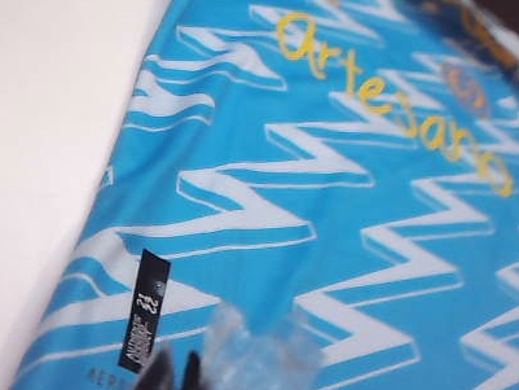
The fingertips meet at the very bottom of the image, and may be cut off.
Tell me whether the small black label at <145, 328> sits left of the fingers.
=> Yes.
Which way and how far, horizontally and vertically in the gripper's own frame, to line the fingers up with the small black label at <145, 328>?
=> You'd move 3.0 centimetres left and 11.1 centimetres down.
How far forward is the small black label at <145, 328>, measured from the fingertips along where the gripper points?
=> 11.3 centimetres along the approach axis.
